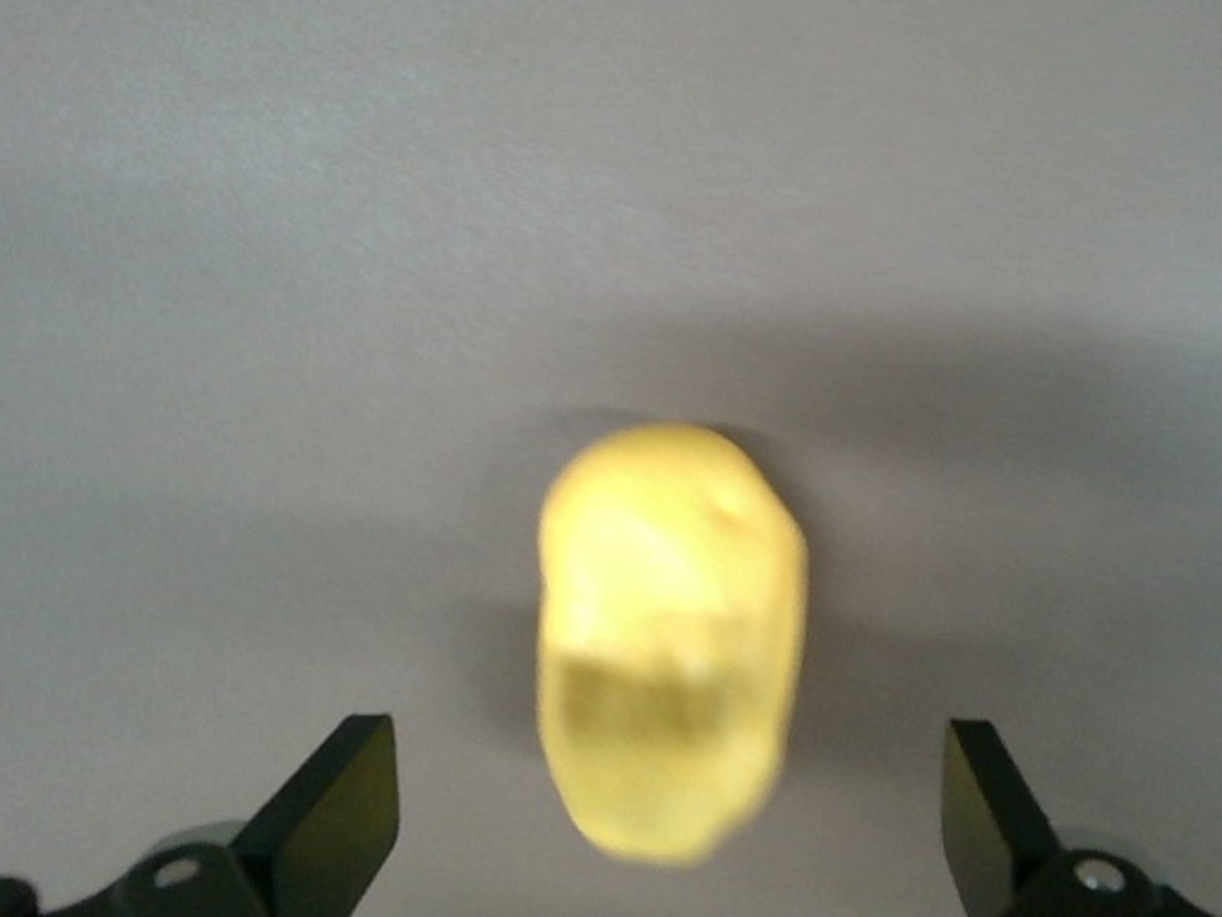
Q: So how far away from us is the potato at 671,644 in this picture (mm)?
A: 168mm
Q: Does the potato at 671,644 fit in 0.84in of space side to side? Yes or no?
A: No
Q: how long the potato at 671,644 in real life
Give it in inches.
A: 3.3in
